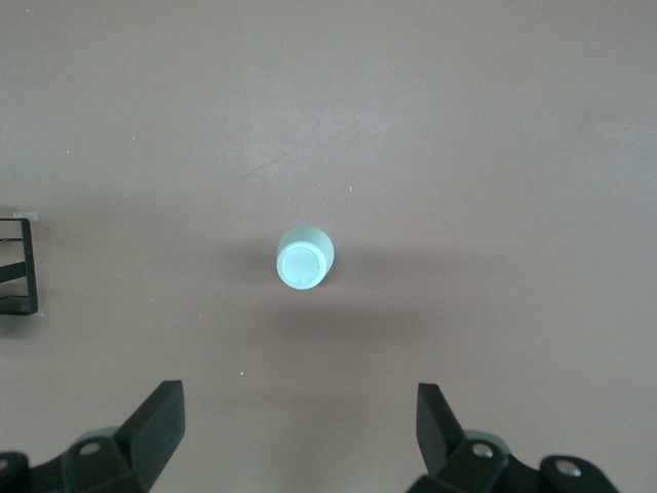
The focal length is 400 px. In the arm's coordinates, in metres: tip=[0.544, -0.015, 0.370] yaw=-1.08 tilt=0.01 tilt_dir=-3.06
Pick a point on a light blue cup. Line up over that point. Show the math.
Light blue cup: at (306, 254)
Spot straight below the gripper: (320, 268)
Offset right in the image ≈ -0.015 m
Offset up in the image ≈ 0.017 m
Image right, in the arm's axes = (cos(yaw), sin(yaw)) = (cos(-1.08), sin(-1.08)) = (0.471, -0.882)
Image up, in the arm's axes = (-sin(yaw), cos(yaw)) = (0.882, 0.471)
Move = offset right × image right + offset up × image up = -0.015 × (0.471, -0.882) + 0.017 × (0.882, 0.471) = (0.008, 0.021) m
New position = tip + move = (0.544, -0.015) + (0.008, 0.021) = (0.552, 0.006) m
Distance to move = √(0.008² + 0.021²) = 0.022 m
Already lined up (within 0.02 m)? 0.022 ≥ 0.02, so no
